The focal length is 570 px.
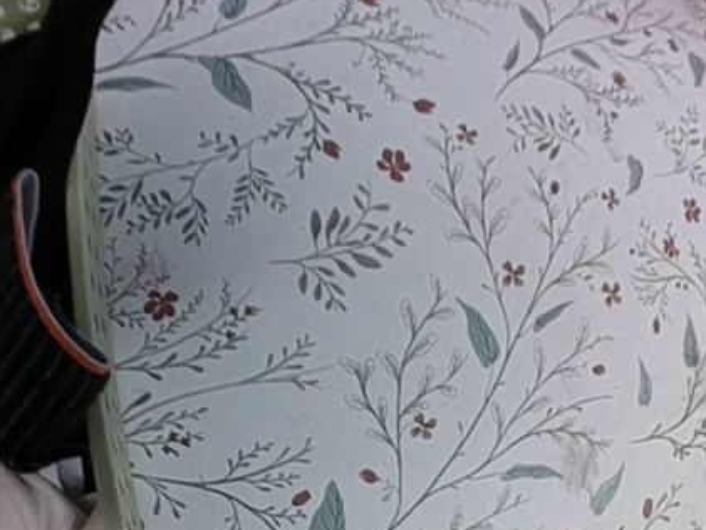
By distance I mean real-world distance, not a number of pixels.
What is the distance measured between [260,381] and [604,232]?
199 millimetres

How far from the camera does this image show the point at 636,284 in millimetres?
293

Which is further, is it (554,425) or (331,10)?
(331,10)

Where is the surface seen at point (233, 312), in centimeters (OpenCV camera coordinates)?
(-5.1, 2.0, 24.2)

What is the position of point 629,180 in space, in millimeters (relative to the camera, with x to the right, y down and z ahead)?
(163, -51, 308)

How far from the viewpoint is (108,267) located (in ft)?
0.768

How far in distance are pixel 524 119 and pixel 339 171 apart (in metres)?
0.112

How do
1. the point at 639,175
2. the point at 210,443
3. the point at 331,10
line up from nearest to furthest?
the point at 210,443
the point at 331,10
the point at 639,175

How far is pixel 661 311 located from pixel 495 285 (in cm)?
11.0

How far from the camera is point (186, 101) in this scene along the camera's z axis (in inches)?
10.23

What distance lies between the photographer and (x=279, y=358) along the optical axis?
0.242m

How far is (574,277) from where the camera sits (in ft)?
0.931

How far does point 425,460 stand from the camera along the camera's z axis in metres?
0.245

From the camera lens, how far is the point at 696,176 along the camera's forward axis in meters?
0.325

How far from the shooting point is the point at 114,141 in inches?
9.74

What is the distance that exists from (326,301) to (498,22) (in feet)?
0.653

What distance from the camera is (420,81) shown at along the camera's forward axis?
29.1cm

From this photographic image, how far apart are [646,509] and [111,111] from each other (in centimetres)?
34.4

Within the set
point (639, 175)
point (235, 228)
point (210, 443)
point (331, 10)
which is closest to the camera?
point (210, 443)

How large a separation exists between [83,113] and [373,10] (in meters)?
0.194

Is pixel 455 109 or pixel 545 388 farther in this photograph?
pixel 455 109

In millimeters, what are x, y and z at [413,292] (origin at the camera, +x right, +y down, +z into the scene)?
(28, 13, 262)

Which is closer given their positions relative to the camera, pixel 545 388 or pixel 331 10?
pixel 545 388
